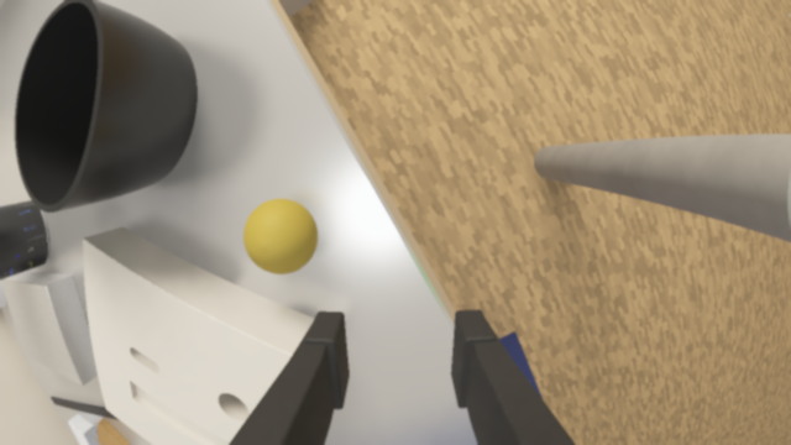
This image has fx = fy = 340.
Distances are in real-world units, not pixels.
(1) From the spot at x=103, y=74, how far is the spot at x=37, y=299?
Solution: 290 mm.
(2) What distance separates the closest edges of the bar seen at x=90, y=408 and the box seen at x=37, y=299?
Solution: 54 mm.
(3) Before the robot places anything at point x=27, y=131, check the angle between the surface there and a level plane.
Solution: 90°.
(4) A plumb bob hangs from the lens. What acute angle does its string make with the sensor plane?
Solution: 77°.
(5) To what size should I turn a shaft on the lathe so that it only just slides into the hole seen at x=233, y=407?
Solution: 23 mm.
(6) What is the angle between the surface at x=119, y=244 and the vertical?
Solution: 0°.
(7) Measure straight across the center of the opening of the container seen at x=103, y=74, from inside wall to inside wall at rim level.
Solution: 115 mm.
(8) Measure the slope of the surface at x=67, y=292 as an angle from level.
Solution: 90°.
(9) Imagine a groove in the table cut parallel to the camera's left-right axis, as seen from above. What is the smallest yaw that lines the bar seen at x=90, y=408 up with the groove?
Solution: 17°.
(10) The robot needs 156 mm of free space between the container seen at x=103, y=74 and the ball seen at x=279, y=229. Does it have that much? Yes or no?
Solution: No.
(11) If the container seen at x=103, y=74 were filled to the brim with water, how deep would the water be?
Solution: 78 mm.
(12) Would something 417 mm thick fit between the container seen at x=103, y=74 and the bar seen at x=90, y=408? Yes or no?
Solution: No.
